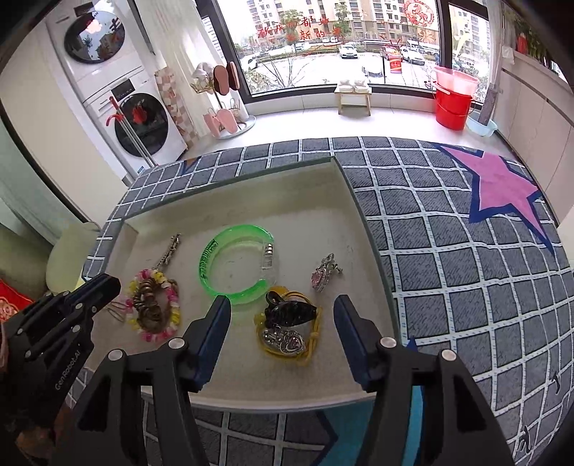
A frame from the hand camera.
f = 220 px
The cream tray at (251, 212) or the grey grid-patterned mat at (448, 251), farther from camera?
The cream tray lies farther out.

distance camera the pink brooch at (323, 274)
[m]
The depth is 0.166 m.

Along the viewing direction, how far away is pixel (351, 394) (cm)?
Estimated at 11.9 cm.

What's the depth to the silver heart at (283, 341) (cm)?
I'd estimate 14.6 cm.

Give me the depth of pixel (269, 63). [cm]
Around 136.6 cm.

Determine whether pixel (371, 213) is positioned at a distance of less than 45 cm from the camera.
Yep.

